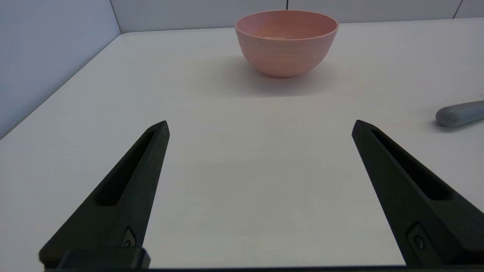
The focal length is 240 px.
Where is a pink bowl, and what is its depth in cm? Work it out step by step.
Pixel: (295, 51)
Edge pixels: (239, 44), (331, 44)
Apparent span = 331 - 239 = 92 px
Actual span ≈ 12.7 cm
Distance from the camera = focal length × actual span / apparent span = 240 × 12.7 / 92 = 33.1 cm
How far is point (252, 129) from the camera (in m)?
0.287
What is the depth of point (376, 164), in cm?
10.0
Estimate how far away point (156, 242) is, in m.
0.189
